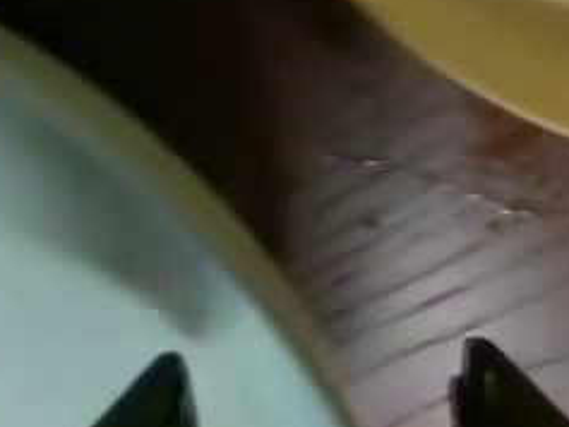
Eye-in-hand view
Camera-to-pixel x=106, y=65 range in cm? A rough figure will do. 12
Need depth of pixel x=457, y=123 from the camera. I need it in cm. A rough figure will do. 13
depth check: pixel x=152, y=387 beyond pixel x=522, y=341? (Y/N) N
